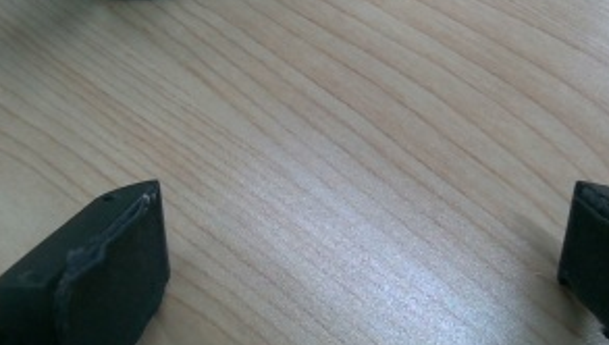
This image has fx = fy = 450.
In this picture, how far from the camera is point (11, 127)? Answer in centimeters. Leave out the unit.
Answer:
12.2
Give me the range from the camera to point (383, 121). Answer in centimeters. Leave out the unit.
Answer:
11.8
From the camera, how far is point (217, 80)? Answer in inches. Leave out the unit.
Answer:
5.0
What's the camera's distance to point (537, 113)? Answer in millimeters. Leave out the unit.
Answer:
117
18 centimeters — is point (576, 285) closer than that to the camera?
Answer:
Yes
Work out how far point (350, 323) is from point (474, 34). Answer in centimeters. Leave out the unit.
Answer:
9.1
